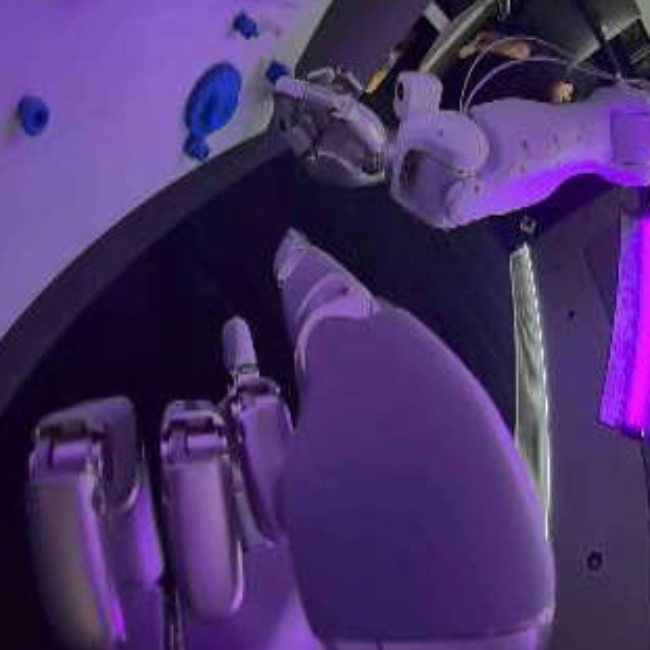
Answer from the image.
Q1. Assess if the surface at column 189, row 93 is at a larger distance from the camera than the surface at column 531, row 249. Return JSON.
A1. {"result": false}

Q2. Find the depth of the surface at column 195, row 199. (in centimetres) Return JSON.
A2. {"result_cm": 36.6}

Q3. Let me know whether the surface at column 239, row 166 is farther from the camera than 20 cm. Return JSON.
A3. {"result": true}

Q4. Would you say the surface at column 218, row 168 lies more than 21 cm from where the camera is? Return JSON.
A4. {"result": true}

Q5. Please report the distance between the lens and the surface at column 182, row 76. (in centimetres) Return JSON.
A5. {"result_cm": 17.3}

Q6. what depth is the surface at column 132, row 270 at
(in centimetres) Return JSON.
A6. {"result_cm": 30.6}

